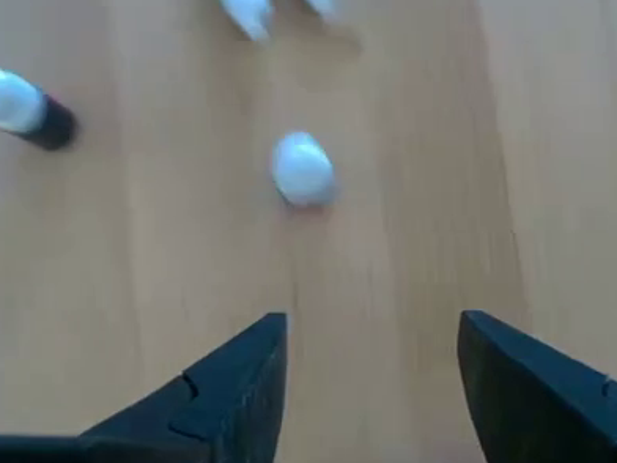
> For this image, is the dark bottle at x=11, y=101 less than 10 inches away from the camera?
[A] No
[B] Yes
B
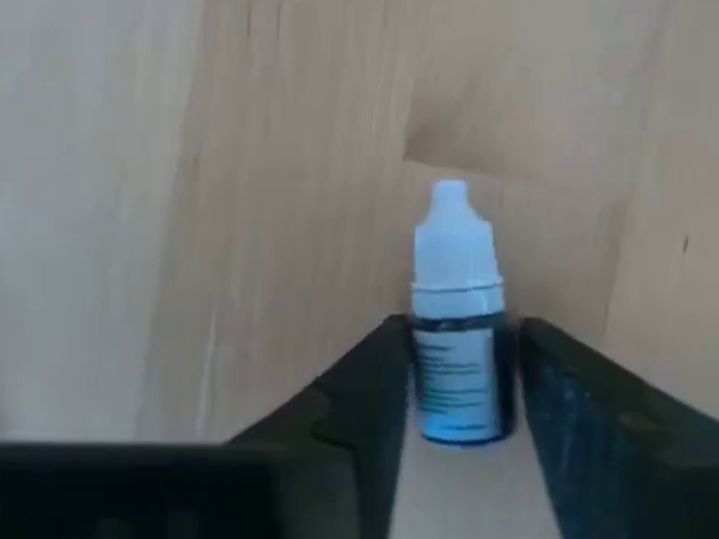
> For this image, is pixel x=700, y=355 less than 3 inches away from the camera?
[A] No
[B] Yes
A
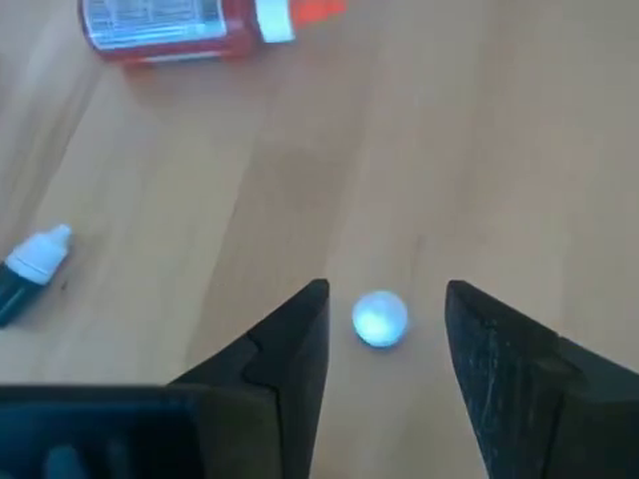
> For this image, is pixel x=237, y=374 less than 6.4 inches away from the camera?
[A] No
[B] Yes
B
